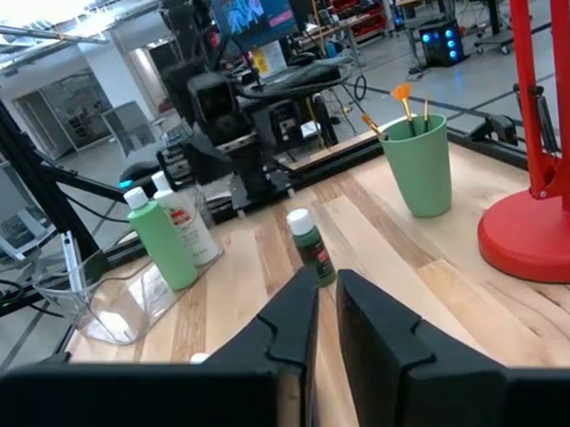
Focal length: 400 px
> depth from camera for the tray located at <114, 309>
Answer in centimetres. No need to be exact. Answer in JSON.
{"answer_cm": 65}
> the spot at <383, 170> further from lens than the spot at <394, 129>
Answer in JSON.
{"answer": true}
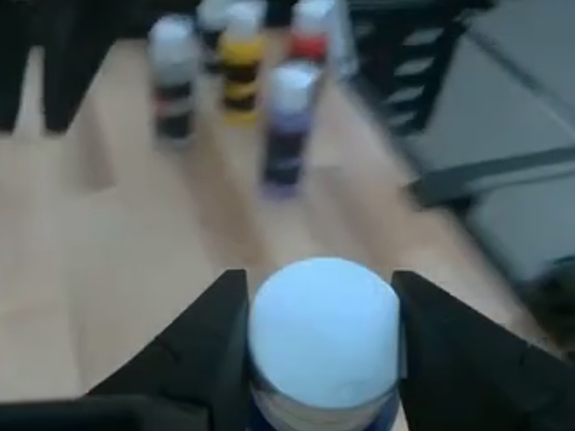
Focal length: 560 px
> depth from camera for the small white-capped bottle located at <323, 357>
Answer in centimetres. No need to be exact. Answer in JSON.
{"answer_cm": 9}
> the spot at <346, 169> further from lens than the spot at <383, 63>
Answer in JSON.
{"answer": false}
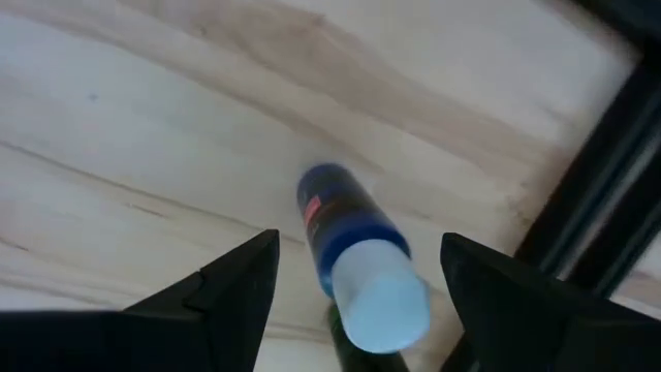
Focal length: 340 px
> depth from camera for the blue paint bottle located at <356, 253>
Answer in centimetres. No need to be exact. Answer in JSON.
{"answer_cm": 10}
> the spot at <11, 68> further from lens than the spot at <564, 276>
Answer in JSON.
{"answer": false}
